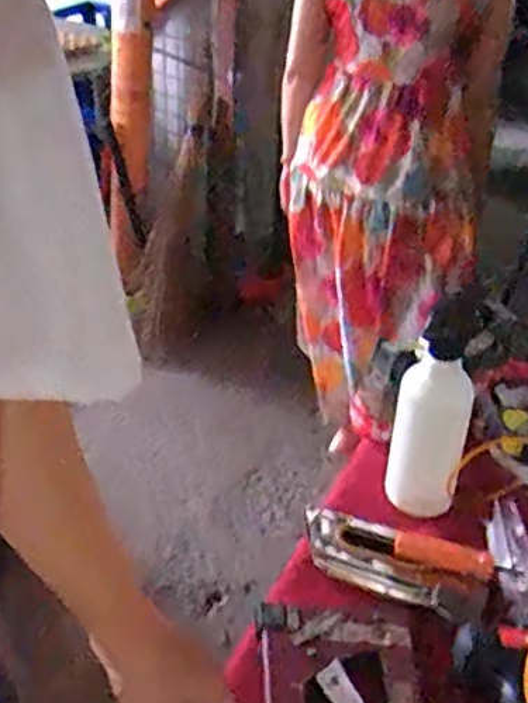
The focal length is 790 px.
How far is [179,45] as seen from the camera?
2106mm

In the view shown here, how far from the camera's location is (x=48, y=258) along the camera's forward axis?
294 millimetres

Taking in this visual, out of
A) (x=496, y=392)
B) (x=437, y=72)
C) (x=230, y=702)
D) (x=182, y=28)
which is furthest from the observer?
(x=182, y=28)

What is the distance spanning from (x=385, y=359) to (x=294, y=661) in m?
0.327

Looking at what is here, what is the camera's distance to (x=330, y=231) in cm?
159.4

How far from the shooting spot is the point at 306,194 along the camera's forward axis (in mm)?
1605

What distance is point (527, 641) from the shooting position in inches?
24.80

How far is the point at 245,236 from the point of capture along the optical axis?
2.073 m

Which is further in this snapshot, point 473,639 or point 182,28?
point 182,28

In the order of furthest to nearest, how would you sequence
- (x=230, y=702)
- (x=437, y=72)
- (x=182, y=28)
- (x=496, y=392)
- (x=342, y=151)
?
(x=182, y=28) → (x=342, y=151) → (x=437, y=72) → (x=496, y=392) → (x=230, y=702)

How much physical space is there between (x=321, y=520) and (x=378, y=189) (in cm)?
90.9

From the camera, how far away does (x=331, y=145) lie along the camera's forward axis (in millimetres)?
1537

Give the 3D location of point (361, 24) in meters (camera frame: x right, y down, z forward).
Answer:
(0.182, -0.615, 1.447)

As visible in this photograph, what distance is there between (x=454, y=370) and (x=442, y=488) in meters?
0.133

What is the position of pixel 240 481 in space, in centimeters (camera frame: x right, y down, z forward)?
(-5.5, 30.0, 186.8)

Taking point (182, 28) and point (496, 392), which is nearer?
point (496, 392)

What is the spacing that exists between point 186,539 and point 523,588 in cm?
125.2

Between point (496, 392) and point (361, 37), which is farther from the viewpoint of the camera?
point (361, 37)

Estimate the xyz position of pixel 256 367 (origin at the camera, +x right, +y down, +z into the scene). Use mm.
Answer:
(-16, 38, 1927)

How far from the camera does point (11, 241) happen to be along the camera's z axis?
0.922 feet

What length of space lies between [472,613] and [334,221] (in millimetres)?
1018

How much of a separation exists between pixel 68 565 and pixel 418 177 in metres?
1.093

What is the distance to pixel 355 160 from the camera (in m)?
1.513
